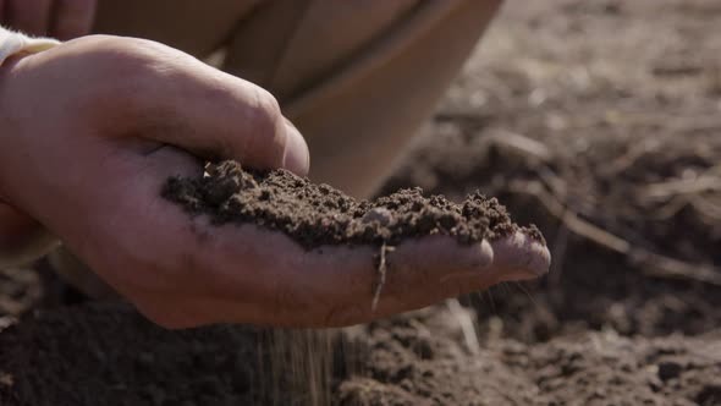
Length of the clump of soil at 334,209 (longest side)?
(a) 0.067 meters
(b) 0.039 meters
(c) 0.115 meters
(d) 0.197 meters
c
